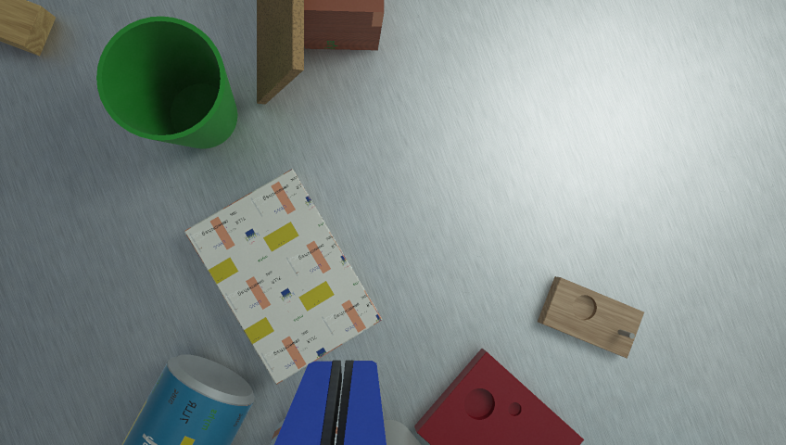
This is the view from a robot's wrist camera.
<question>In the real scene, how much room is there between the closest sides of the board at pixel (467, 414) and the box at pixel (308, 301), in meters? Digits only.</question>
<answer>0.08</answer>
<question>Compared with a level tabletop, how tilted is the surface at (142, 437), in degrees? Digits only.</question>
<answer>38</answer>
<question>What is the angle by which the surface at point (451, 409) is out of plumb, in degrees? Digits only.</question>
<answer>90</answer>
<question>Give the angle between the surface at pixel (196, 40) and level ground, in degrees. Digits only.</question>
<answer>83</answer>
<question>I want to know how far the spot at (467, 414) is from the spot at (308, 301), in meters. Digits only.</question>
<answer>0.15</answer>
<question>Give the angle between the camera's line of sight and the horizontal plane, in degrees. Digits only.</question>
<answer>85</answer>
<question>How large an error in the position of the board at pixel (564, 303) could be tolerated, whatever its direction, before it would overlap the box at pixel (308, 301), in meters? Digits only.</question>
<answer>0.13</answer>
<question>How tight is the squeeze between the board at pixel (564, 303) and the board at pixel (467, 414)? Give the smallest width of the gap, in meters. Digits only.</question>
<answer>0.04</answer>
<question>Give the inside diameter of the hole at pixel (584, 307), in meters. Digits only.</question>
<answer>0.02</answer>
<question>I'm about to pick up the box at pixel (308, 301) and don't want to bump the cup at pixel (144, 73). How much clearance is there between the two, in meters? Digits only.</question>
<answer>0.04</answer>
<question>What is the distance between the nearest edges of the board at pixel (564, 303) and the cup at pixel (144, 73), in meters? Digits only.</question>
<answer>0.28</answer>
